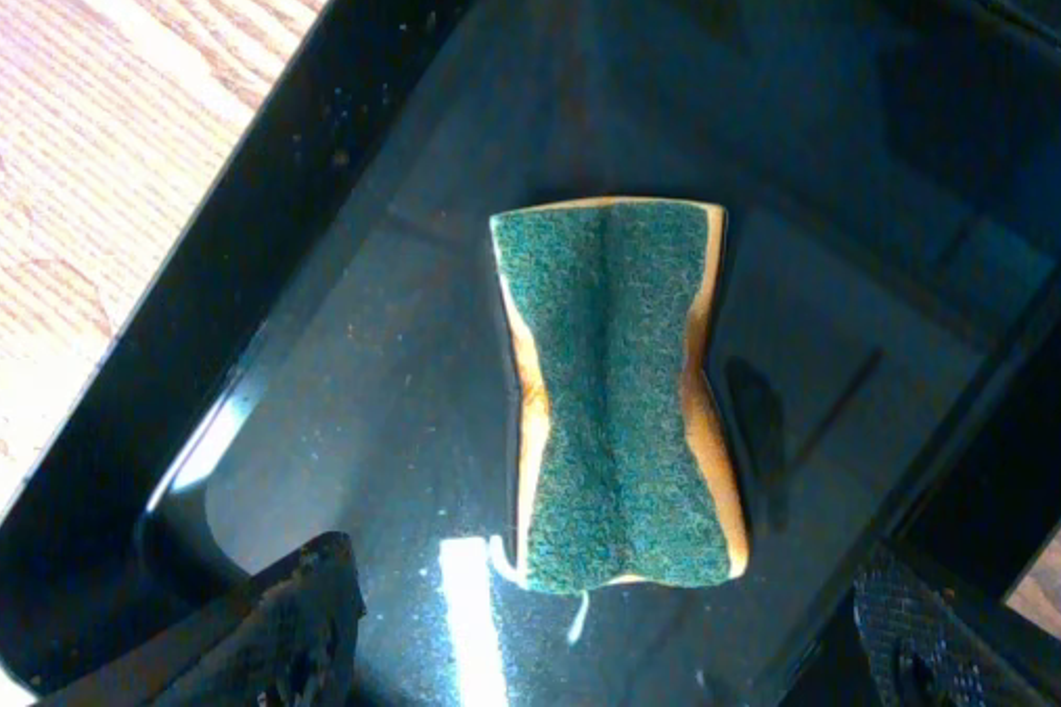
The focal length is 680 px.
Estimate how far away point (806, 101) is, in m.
0.178
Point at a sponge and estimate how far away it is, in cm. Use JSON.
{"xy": [620, 394], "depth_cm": 15.3}
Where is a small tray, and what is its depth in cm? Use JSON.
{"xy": [250, 268], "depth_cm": 17.4}
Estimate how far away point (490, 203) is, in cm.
18.5
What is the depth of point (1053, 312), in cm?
17.3
